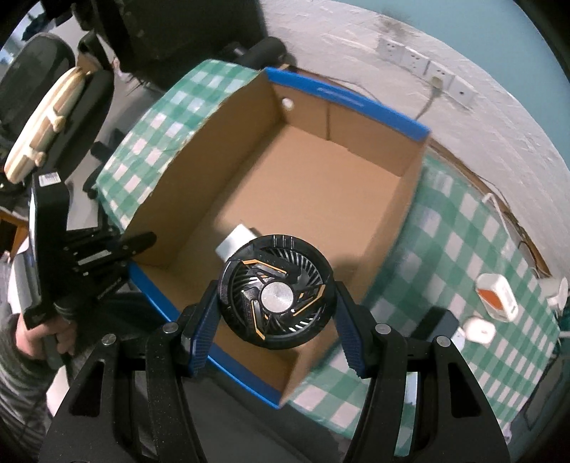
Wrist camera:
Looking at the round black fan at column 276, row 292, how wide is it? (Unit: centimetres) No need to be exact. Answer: 6 centimetres
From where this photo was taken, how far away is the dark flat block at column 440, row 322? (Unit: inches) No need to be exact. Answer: 8 inches
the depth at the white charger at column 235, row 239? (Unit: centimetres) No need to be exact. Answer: 27 centimetres
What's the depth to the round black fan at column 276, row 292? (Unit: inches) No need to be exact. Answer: 4 inches
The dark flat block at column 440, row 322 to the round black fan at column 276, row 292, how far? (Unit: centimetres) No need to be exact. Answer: 24 centimetres
